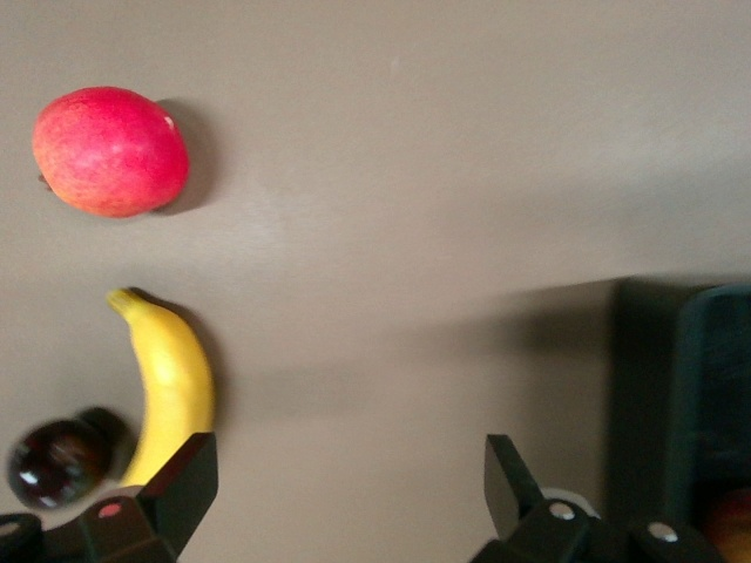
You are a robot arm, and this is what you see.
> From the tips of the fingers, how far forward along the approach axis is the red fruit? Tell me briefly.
Roughly 0.089 m ahead of the tips.
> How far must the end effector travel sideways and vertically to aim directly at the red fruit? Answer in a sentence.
Adjust 0.133 m left and 0.127 m up.
